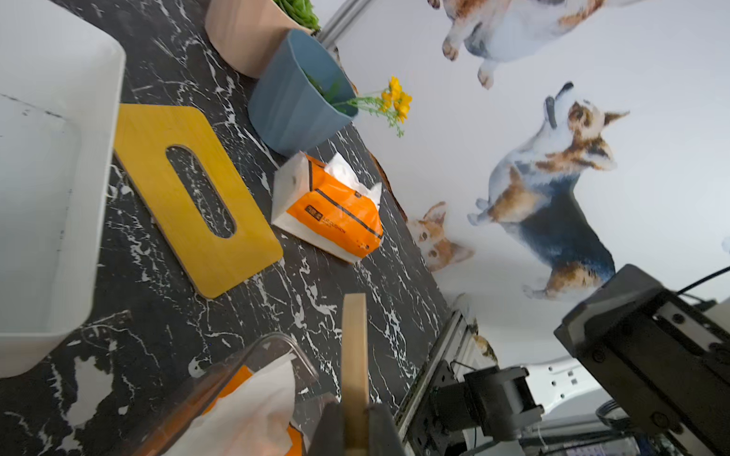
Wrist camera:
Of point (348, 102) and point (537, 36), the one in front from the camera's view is point (348, 102).
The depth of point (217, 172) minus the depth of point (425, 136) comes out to -15.1 in.
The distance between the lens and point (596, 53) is 23.6 in.
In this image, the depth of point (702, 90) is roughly 21.4 in.
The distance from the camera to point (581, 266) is 25.8 in.
